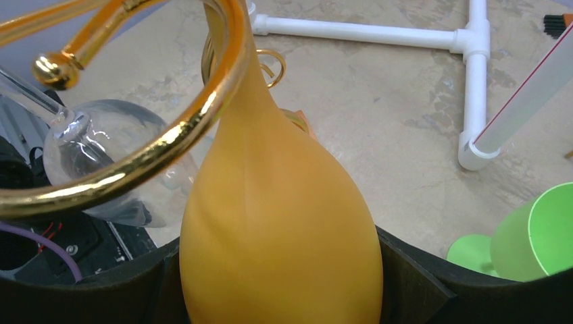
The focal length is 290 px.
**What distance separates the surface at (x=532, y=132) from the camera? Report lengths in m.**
0.381 metres.

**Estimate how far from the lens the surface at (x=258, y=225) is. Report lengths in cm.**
7.0 centimetres.

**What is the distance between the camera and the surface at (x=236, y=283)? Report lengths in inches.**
2.8 inches.

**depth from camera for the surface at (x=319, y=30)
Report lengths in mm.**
476 millimetres.

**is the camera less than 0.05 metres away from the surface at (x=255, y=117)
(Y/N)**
N.

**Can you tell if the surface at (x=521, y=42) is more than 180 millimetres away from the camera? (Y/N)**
Y.

